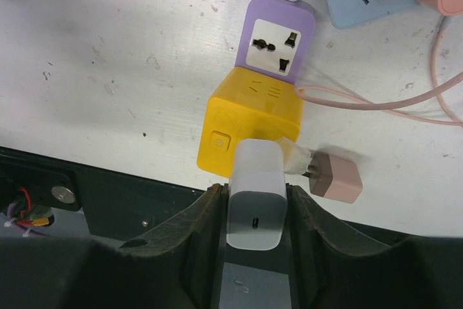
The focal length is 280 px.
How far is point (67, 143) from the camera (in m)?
0.32
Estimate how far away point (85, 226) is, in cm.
41.1
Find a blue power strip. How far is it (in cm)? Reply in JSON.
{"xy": [353, 10], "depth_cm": 18.7}
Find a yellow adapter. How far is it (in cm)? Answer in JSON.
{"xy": [254, 110], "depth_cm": 16.7}
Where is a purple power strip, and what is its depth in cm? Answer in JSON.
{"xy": [290, 15], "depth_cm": 19.0}
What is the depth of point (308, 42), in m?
0.20
